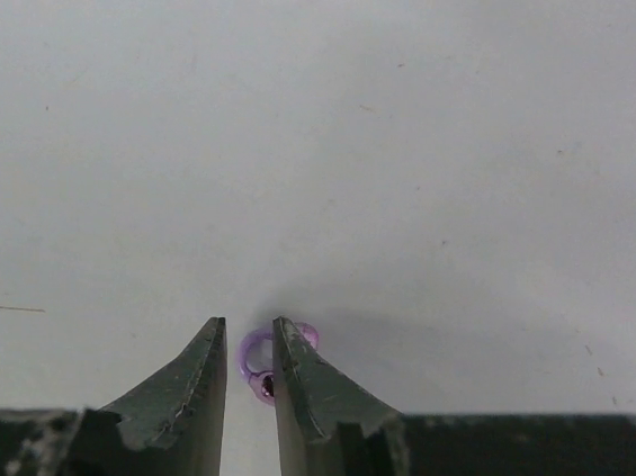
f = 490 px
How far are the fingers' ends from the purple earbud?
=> roughly 0.9 in
